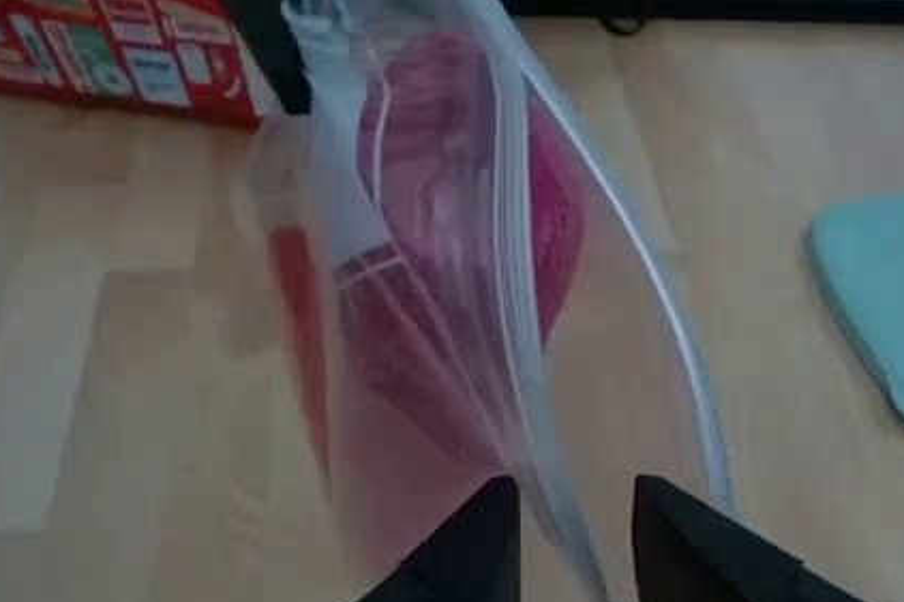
How far forward is the bag at [491, 339], measured from the fingertips along where the gripper points? 1.4 centimeters.
Tell me how to nudge the arm so it's aiming right at the bag at [491, 339]. 1.4 centimeters left, 2.3 centimeters up.
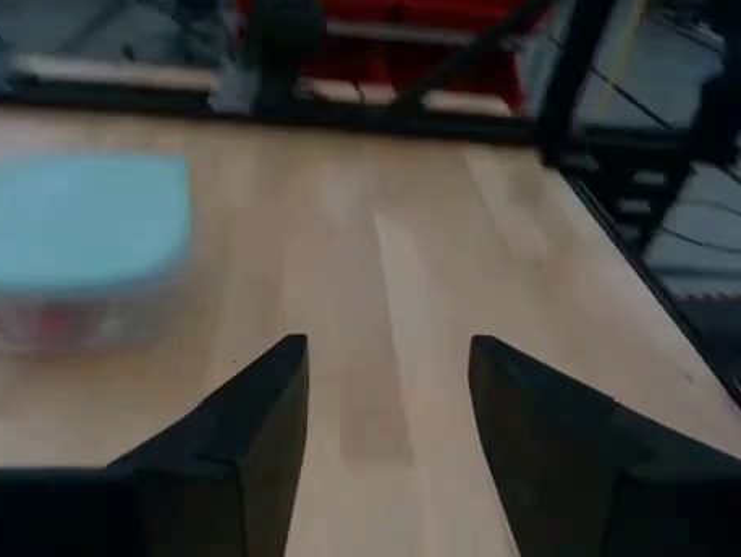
How far forward is the teal lid at [68, 224], measured from the fingertips along where the gripper points? 23.7 centimeters.
